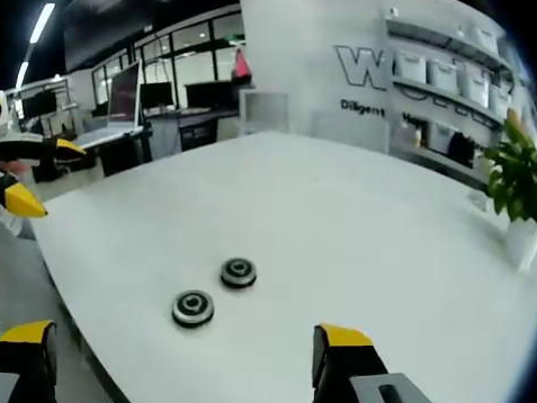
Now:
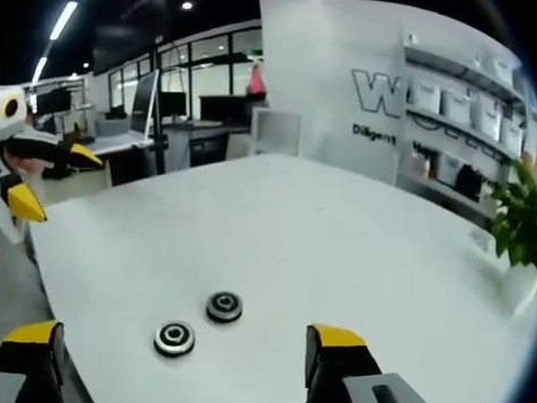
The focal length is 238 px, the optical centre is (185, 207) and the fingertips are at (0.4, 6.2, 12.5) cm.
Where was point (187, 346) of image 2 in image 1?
[206, 314]
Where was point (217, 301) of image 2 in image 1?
[231, 267]
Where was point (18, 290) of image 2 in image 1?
[23, 284]
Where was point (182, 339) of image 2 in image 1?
[201, 307]
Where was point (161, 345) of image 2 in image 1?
[179, 315]
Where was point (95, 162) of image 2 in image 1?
[81, 154]
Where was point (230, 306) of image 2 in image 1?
[244, 271]
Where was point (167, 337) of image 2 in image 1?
[185, 306]
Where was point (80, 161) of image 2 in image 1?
[67, 154]
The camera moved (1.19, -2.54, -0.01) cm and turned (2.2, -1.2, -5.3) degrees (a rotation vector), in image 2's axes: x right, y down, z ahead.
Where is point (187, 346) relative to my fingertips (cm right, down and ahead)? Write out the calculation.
Match in image 1: (206, 314)
Lens distortion: too large to triangulate
Depth ≈ 21.0 cm
Right of the camera ≈ 0.2 cm
Down from the camera ≈ 13.9 cm
From the fingertips = (right, down, depth) - fingertips = (0.2, 13.9, 21.0) - (0.4, 6.2, 12.5) = (-0.2, 7.7, 8.5) cm
Would closing now pinch that exact spot? no
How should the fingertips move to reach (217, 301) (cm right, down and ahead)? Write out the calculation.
Match in image 1: (231, 267)
Lens distortion: too large to triangulate
Depth ≈ 26.2 cm
Right of the camera ≈ 3.8 cm
Down from the camera ≈ 10.9 cm
From the fingertips = (right, down, depth) - fingertips = (3.8, 10.9, 26.2) - (0.4, 6.2, 12.5) = (3.4, 4.7, 13.7) cm
Would closing now pinch that exact spot? no
